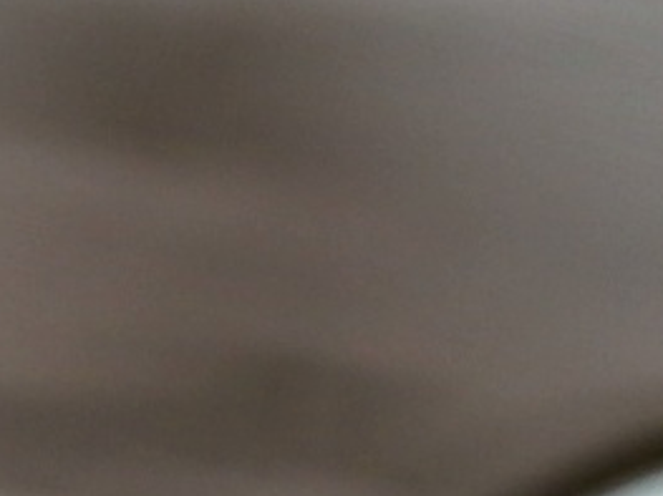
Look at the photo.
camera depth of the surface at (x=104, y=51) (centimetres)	21.9
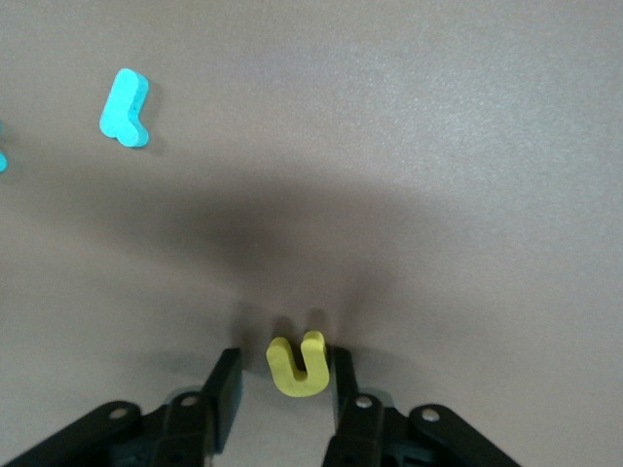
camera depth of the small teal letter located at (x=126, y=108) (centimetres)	13.8
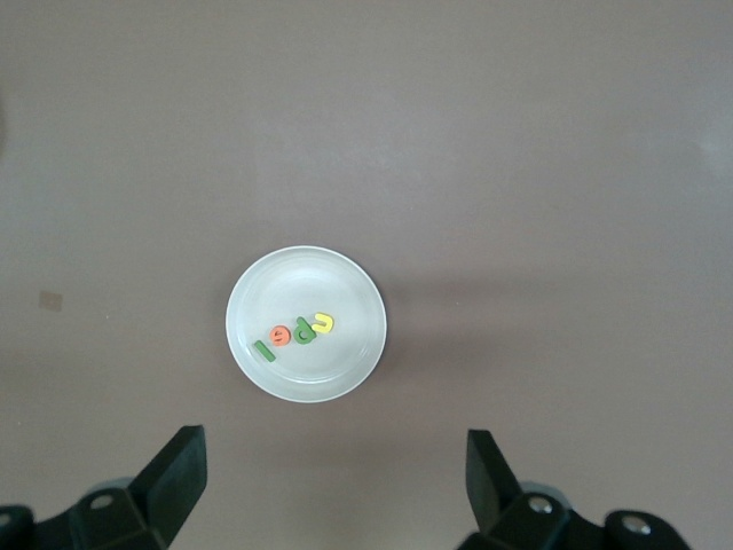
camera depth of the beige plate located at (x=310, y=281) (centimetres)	55.7
